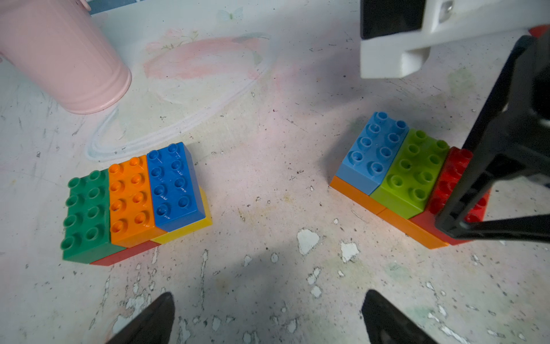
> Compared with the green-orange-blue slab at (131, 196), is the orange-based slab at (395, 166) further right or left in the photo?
Right.
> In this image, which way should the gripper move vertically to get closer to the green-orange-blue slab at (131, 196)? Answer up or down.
Up.
